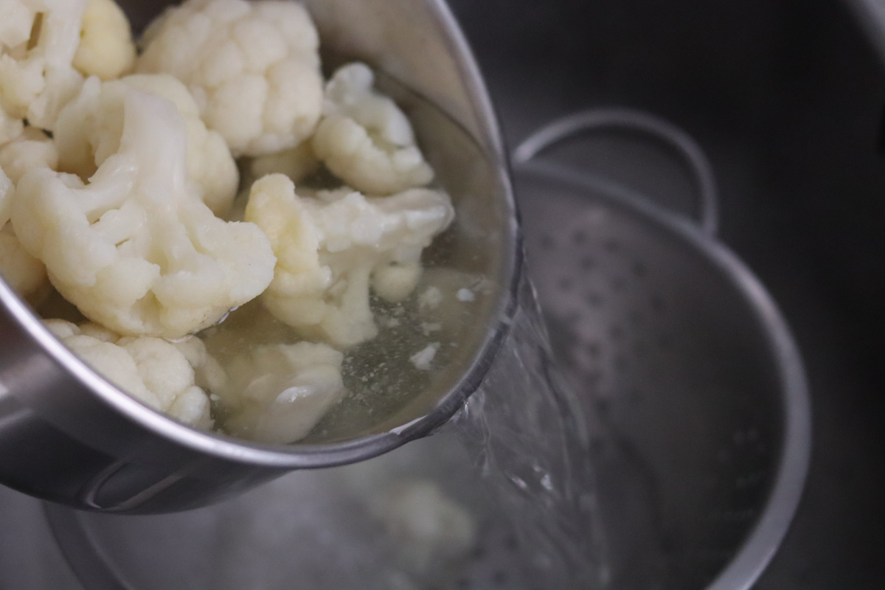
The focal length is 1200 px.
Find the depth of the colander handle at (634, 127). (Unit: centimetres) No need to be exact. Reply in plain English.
Along the camera's viewing axis, the colander handle at (634, 127) is 46cm out.
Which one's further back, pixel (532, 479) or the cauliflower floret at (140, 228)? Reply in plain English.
When pixel (532, 479) and the cauliflower floret at (140, 228) are compared by camera distance, the farther is pixel (532, 479).
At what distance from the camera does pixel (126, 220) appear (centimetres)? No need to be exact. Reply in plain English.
The camera's distance to pixel (126, 220) comes out to 28cm.
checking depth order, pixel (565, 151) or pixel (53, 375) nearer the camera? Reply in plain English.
From the camera's viewpoint, the closer of pixel (565, 151) and pixel (53, 375) is pixel (53, 375).
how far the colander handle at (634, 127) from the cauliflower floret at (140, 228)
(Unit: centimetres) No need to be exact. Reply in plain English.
Straight-line distance, the colander handle at (634, 127) to the cauliflower floret at (140, 228): 24cm.
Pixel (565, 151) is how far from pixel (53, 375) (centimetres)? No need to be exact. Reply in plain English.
A straight line from pixel (53, 375) to pixel (565, 151) would be 28cm long.
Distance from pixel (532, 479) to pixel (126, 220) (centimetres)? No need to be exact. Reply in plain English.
Taking depth into account, pixel (126, 220) and pixel (532, 479) are 14cm apart.
